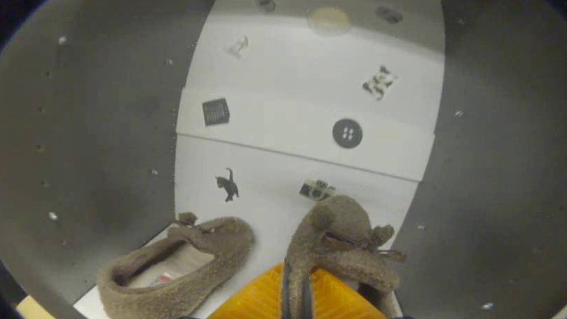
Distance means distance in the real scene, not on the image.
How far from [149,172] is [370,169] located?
0.954 feet

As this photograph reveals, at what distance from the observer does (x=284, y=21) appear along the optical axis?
264 millimetres

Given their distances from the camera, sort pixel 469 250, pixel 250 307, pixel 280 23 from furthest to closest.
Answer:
pixel 280 23 > pixel 469 250 > pixel 250 307

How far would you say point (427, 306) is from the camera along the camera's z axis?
15.2 centimetres

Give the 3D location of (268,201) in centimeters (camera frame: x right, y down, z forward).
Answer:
(-2.1, 6.8, 31.3)

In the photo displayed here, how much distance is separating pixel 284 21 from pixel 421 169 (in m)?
0.30

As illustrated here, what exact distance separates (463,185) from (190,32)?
396mm

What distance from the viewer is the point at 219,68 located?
0.29m

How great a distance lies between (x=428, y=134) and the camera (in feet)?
0.85

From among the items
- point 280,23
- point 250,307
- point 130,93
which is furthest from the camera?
point 280,23

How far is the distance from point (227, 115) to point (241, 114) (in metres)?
0.02

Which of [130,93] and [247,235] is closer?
[130,93]

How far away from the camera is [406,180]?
0.899 ft

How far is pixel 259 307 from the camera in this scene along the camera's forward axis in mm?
86

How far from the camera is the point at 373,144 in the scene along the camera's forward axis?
10.83 inches

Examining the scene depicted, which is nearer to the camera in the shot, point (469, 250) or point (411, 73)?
point (469, 250)

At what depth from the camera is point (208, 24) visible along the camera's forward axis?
0.28 metres

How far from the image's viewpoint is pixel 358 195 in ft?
0.95

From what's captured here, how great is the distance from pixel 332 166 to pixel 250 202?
128 mm

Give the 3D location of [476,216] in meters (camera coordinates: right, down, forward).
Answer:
(0.173, 0.053, 0.143)

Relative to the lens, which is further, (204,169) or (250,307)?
(204,169)

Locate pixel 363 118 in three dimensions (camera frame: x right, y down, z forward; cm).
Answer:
(10.0, -6.1, 27.2)

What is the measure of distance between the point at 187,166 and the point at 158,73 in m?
0.16
